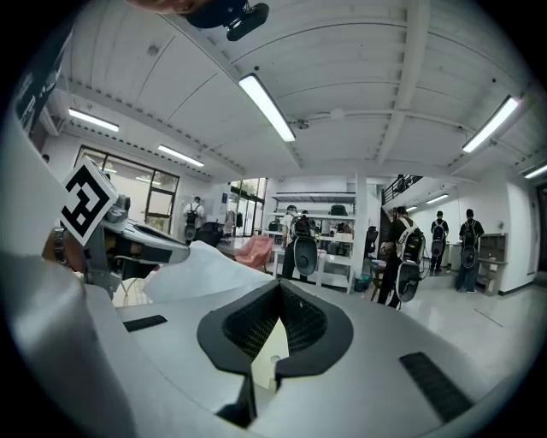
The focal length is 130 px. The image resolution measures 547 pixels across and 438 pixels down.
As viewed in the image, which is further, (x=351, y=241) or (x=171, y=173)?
(x=171, y=173)

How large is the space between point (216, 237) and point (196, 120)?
218.2 centimetres

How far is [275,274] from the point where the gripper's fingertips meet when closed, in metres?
2.175

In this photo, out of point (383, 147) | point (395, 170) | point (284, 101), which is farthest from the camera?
point (395, 170)

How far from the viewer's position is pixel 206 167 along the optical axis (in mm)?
3908

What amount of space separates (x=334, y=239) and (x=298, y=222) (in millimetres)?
1032

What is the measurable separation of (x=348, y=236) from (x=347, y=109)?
6.792 ft

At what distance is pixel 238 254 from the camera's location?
8.439ft

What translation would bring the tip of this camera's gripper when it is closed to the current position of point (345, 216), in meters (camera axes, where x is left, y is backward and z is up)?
(-1.304, -2.237, 0.107)

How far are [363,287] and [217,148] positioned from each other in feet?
14.630

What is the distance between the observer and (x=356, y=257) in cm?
232.7

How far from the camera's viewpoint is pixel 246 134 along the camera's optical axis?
227.1cm

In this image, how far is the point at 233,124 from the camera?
1982 mm

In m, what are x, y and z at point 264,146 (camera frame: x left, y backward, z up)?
(0.322, -2.676, 1.622)

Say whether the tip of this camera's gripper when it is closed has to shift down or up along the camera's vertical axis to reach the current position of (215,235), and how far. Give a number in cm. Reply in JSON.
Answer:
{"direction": "down", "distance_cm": 20.1}

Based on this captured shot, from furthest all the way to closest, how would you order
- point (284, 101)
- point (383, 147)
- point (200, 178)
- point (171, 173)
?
point (200, 178) → point (171, 173) → point (383, 147) → point (284, 101)

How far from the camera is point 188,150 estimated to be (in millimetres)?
2722

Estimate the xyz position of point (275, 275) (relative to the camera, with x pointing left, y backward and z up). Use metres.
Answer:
(0.054, -2.090, -0.972)

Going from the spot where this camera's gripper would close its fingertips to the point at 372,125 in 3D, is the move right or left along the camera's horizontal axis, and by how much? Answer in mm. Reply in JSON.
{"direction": "right", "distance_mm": 1513}

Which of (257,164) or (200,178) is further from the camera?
(200,178)

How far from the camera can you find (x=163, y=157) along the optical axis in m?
3.152

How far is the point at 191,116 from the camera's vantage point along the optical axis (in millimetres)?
1695

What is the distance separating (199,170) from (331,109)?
180.21 inches

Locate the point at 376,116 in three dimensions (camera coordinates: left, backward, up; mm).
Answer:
(-1458, -1346, 1525)

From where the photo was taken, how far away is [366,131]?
1.715 metres

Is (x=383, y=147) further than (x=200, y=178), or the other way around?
(x=200, y=178)

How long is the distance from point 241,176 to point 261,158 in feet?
4.097
